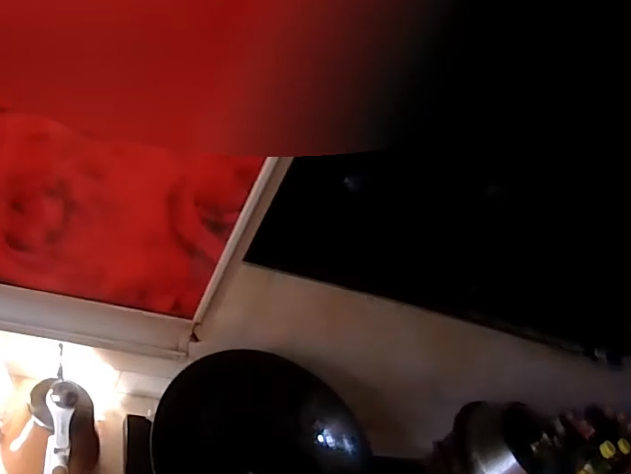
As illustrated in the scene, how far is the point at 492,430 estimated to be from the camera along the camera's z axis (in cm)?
73.8

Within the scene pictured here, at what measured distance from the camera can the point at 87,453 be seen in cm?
64.1

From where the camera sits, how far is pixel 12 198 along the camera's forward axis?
0.234 m

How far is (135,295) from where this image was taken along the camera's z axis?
0.289 meters

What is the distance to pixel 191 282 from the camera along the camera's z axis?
0.292m

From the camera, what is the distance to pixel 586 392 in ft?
3.513

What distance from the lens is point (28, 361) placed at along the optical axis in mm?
794

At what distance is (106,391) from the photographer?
794mm

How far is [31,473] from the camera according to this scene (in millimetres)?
618
